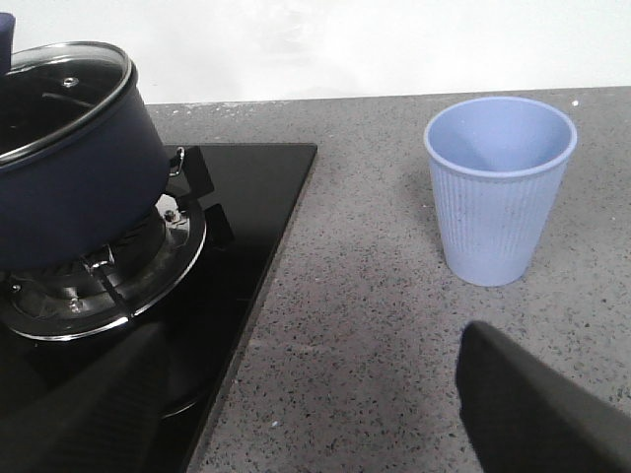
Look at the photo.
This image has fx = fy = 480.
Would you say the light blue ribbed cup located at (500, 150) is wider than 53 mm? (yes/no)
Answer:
Yes
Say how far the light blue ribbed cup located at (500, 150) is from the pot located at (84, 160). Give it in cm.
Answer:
About 26.1 cm, straight-line.
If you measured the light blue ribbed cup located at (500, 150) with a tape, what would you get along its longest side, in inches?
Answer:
Best guess, 4.6 in.
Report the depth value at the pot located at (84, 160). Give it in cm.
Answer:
Looks like 29.2 cm.
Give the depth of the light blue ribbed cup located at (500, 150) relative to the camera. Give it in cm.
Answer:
Around 31.7 cm.
